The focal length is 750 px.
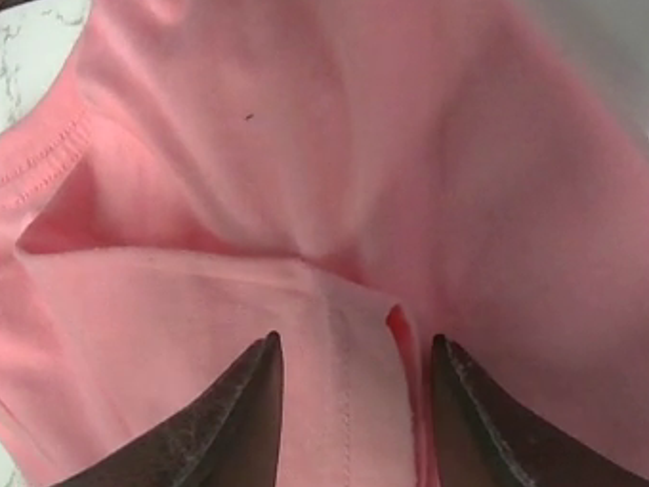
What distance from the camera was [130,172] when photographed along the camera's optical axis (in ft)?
0.659

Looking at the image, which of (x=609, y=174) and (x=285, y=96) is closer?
(x=609, y=174)

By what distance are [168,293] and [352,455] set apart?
5.8 centimetres

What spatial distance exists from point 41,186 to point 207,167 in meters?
0.082

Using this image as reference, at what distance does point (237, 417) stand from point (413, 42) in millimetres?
81

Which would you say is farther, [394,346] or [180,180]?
[180,180]

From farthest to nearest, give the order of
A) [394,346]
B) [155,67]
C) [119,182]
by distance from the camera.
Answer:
[119,182] → [155,67] → [394,346]

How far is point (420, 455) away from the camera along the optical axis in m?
0.149

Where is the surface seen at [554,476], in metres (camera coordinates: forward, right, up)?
(0.081, 0.025, -0.026)

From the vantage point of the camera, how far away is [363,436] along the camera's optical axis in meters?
0.154

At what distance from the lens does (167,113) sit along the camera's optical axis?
17.5 centimetres

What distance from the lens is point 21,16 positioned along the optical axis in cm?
24.3

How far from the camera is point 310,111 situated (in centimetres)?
15.6

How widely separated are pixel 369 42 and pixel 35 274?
11.4cm

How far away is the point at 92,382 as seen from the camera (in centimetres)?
21.0

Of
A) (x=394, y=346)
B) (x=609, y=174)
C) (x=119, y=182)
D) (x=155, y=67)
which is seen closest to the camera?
(x=609, y=174)

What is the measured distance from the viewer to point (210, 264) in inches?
6.66

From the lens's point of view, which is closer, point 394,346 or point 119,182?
point 394,346

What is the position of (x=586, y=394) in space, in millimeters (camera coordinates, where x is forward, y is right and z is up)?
(132, 47, -27)

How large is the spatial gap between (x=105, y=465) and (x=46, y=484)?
173 mm

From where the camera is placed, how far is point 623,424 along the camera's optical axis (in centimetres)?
12.8

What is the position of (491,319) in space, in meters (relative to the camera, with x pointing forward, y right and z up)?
(0.142, 0.032, -0.015)

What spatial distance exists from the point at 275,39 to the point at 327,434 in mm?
85
